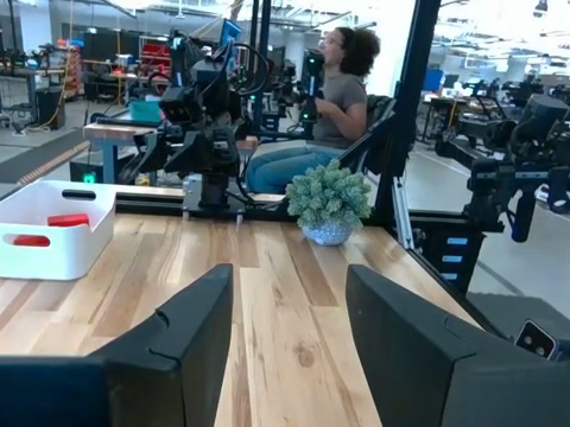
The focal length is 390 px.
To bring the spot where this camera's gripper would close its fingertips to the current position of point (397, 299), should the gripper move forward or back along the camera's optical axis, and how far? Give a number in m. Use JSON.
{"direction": "back", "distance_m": 0.026}

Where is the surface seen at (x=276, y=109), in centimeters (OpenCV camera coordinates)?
(-6.9, -75.0, 278.8)

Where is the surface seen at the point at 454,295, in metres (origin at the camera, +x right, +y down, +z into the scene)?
(0.257, 0.126, 0.600)

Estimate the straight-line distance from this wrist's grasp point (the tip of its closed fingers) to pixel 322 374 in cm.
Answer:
33.4

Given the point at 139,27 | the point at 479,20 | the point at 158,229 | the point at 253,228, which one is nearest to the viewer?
the point at 158,229

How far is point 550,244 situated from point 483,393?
4.131 metres

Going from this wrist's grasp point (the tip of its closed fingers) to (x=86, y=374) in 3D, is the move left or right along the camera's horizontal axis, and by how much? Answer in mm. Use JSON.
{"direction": "left", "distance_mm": 21}

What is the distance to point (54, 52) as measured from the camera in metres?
4.209

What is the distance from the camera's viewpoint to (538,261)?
122.68 inches

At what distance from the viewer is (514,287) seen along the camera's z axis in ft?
8.728

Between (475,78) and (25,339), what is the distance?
5.226m

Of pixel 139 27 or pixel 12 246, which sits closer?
pixel 12 246

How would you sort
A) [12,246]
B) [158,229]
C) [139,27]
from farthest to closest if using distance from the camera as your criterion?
1. [139,27]
2. [158,229]
3. [12,246]

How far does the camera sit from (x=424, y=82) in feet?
2.454

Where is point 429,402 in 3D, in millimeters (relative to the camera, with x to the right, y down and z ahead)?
(25, 33, 68)

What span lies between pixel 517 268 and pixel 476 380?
3.375m

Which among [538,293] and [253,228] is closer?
[253,228]

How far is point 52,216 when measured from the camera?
2.077ft

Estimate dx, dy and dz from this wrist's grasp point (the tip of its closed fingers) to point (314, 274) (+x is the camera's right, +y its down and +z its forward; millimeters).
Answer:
(42, 77, 502)

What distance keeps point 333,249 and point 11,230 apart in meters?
0.500

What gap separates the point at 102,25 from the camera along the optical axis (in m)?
4.135

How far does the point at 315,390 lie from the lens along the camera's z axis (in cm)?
38.3

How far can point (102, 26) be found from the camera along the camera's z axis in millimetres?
4141

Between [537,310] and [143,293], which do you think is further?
[537,310]

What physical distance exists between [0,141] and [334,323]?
203.44 inches

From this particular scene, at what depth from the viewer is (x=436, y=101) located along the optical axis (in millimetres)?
4599

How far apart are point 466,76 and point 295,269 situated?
4.867 metres
